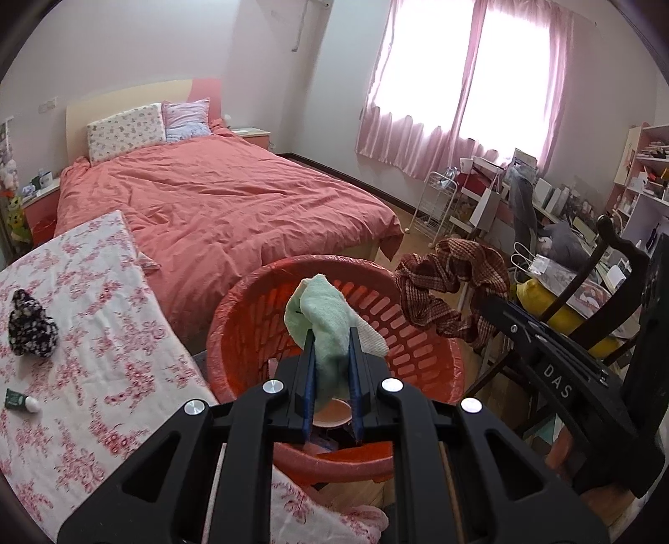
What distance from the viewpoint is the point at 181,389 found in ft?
0.553

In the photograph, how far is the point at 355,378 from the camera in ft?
0.266

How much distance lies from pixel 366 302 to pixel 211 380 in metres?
0.250

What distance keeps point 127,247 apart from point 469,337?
415 millimetres

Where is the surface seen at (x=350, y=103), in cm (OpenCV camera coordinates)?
(17.8, -179.2, 231.2)

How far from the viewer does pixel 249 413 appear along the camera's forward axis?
0.060 meters

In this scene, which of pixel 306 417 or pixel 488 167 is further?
pixel 488 167

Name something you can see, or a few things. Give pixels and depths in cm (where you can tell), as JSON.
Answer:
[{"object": "round red slatted plastic basket", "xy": [247, 317], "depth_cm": 29.2}, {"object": "floral-covered table", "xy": [84, 334]}]

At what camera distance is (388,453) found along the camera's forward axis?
0.184 metres

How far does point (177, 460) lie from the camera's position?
40 mm

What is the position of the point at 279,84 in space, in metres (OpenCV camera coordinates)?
(-0.609, -2.146, 2.325)

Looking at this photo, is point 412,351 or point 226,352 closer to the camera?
point 226,352

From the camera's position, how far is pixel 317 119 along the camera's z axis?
103.80 inches

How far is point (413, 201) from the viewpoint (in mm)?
2359

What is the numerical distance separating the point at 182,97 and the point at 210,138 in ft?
1.875

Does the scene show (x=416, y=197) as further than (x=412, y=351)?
Yes

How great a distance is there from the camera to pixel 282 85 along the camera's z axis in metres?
2.356

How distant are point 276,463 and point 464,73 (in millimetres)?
2465
